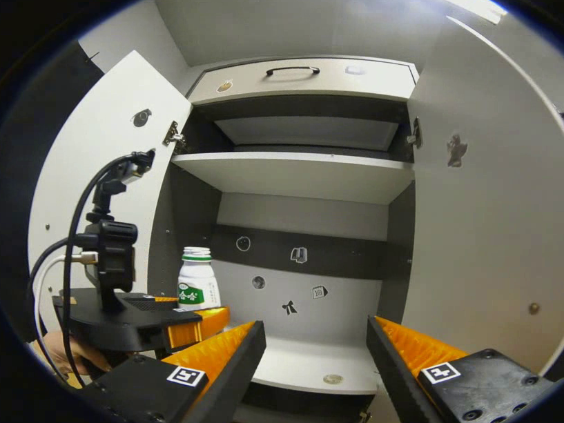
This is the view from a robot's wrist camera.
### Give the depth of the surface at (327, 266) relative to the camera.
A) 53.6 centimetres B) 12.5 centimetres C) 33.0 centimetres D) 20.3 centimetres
A)

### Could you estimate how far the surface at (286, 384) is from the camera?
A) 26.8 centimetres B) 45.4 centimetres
A)

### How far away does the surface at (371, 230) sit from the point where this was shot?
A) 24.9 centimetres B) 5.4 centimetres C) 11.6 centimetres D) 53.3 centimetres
D)

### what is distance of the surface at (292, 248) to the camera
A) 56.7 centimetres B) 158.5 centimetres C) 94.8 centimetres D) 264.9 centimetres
A)

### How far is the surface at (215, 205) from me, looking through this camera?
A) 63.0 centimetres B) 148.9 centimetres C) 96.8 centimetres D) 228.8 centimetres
A)

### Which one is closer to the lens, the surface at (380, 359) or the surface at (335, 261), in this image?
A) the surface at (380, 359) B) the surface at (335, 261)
A)

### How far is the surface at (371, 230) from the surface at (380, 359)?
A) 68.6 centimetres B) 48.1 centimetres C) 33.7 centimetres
B)

